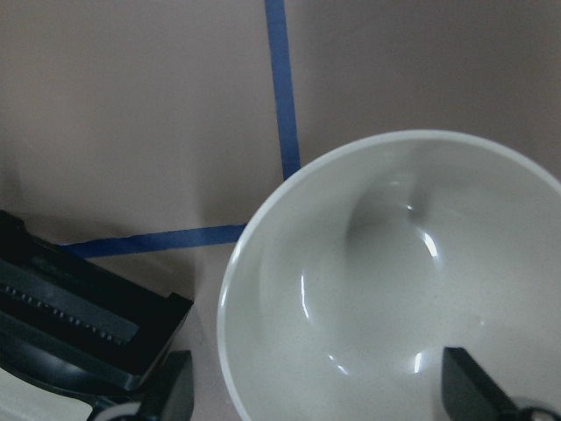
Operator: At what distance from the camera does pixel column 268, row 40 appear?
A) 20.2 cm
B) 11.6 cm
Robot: A) 20.2 cm
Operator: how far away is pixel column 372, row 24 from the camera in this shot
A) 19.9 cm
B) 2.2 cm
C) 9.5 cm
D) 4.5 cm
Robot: A) 19.9 cm
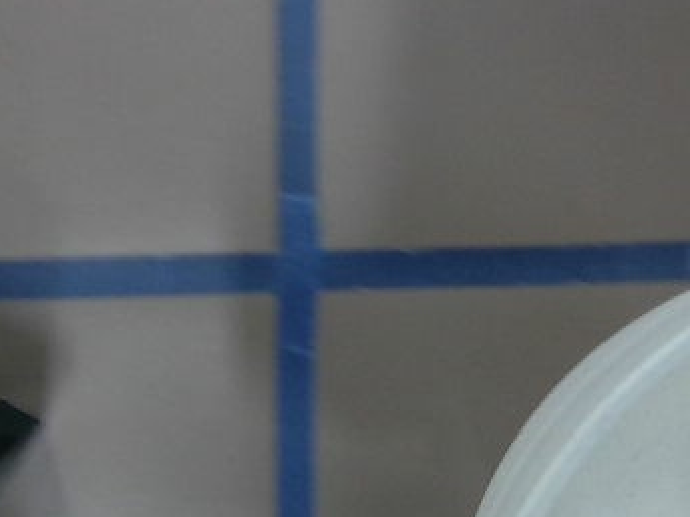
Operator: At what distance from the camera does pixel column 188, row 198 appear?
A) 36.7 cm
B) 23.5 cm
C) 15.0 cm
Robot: B) 23.5 cm
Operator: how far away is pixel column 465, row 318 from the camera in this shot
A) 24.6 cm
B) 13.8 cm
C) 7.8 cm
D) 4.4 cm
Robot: A) 24.6 cm
